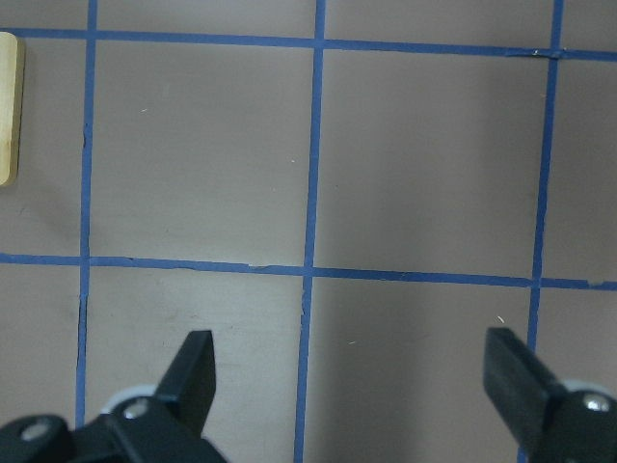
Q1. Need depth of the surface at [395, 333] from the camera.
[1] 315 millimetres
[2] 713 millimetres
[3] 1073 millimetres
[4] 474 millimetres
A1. [4] 474 millimetres

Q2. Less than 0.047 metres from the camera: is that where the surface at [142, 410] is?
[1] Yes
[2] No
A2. [2] No

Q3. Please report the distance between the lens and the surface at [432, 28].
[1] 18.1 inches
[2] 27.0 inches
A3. [1] 18.1 inches

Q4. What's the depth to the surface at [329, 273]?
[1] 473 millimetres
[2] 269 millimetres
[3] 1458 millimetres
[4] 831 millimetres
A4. [1] 473 millimetres

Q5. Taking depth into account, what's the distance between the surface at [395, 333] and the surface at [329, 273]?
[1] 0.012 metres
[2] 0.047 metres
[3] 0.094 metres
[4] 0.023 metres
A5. [3] 0.094 metres

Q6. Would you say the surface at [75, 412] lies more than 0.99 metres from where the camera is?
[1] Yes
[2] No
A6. [2] No

